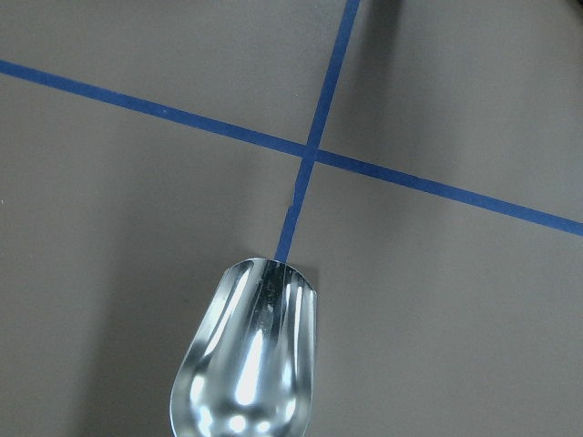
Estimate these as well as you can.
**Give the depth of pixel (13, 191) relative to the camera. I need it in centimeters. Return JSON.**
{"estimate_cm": 32.4}

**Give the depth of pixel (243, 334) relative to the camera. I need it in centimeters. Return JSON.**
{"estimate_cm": 30.1}

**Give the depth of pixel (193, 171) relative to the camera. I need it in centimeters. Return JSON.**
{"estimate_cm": 32.8}

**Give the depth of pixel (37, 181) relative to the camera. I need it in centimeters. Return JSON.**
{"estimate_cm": 32.5}

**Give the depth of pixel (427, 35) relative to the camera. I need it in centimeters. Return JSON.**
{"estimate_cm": 33.3}

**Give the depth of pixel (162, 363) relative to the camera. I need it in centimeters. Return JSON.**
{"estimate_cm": 32.6}

